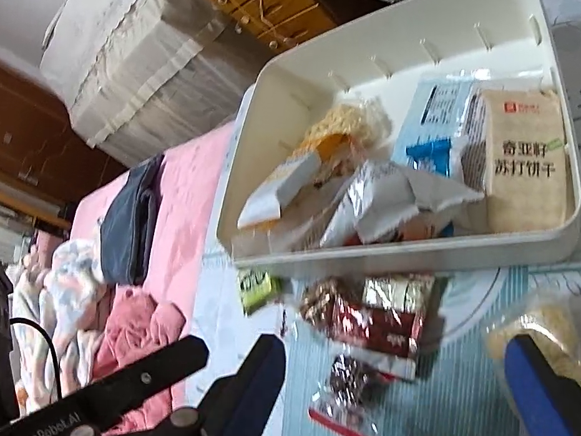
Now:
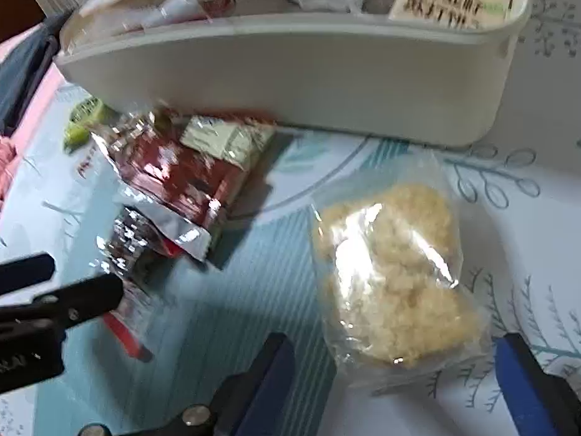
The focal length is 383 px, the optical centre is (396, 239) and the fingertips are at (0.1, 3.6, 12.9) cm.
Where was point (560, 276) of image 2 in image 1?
out of view
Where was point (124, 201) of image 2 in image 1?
[336, 352]
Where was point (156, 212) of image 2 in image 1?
[368, 356]
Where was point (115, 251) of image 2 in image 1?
[339, 387]
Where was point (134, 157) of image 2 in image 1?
[334, 322]
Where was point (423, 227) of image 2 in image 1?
[554, 333]
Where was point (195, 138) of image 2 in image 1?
[379, 300]
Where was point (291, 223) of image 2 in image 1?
[467, 340]
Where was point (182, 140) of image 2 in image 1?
[367, 302]
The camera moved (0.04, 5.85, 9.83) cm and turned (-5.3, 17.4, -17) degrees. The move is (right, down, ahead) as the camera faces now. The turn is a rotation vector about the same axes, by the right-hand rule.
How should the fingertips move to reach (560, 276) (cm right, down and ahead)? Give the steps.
Match in image 1: out of view, so can't triangulate
Estimated depth ≈ 16.6 cm
Right of the camera ≈ 7.6 cm
Down from the camera ≈ 1.7 cm
Offset = (right, down, depth) − fingertips = (7.6, 1.7, 16.6) − (0.1, 3.6, 12.9) = (7.5, -1.9, 3.7) cm
Would closing now pinch that exact spot? no
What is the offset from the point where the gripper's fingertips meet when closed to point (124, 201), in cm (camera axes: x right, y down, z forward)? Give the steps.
Match in image 1: (336, 352)
Lens distortion: too large to triangulate
Estimated depth ≈ 18.1 cm
Right of the camera ≈ -15.8 cm
Down from the camera ≈ -2.2 cm
Offset = (right, down, depth) − fingertips = (-15.8, -2.2, 18.1) − (0.1, 3.6, 12.9) = (-15.9, -5.8, 5.2) cm
Would closing now pinch that exact spot? no
